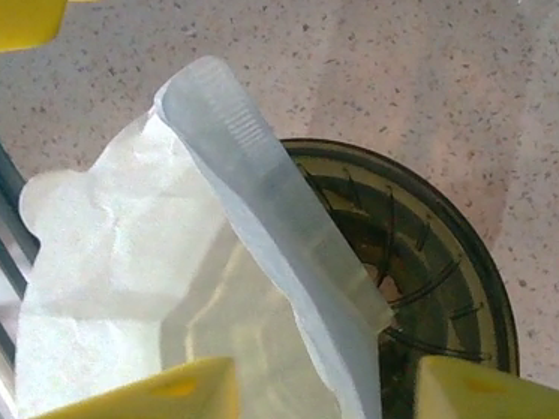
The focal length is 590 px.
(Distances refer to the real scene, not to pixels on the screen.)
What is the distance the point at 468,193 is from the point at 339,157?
165 millimetres

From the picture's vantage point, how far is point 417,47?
302 mm

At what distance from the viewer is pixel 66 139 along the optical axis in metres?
0.366

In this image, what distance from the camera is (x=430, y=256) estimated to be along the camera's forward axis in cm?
14.7

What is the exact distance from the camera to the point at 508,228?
285mm

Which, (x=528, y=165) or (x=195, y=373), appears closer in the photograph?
(x=195, y=373)

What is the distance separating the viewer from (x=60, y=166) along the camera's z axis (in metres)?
0.366

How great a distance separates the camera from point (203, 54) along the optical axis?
0.340 metres

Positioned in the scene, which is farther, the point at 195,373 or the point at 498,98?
the point at 498,98

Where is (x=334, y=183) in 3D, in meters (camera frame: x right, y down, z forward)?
(0.015, -0.007, 0.154)

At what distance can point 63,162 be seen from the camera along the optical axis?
1.200ft

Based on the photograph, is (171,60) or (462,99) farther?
(171,60)

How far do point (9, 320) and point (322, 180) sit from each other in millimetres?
290

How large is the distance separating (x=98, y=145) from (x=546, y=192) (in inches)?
10.00

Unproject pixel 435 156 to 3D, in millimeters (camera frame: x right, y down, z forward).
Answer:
(81, -28, 297)

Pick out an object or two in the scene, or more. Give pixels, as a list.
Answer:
- white paper coffee filter [153, 268]

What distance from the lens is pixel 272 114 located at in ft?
1.067
